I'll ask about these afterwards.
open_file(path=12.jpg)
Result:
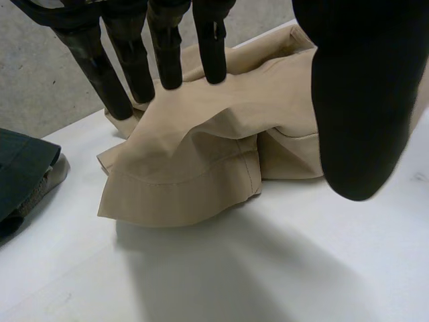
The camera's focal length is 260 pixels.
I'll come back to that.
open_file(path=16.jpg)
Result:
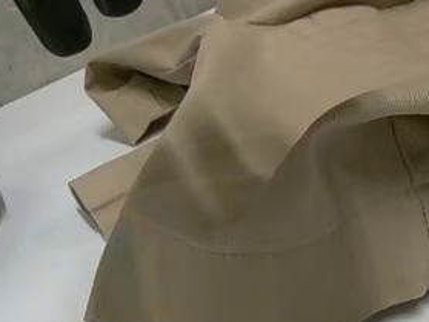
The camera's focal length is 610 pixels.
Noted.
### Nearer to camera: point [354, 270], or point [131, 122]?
point [354, 270]

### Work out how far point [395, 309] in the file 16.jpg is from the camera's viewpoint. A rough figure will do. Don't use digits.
nineteen centimetres

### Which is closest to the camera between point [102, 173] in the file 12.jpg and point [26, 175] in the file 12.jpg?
point [26, 175] in the file 12.jpg

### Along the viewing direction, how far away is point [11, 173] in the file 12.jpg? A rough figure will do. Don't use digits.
twenty-six centimetres

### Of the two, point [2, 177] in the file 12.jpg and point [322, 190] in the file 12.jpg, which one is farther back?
point [2, 177] in the file 12.jpg

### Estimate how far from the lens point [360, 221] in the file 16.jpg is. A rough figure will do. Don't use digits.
nineteen centimetres

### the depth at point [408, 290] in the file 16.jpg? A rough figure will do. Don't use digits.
nineteen centimetres

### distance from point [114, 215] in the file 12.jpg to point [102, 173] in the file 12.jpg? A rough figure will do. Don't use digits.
fifteen centimetres

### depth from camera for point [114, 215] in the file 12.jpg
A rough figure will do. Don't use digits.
nineteen centimetres

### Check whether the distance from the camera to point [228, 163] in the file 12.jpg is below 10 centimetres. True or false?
false

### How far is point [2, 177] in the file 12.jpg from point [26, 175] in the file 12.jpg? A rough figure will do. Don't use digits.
two centimetres

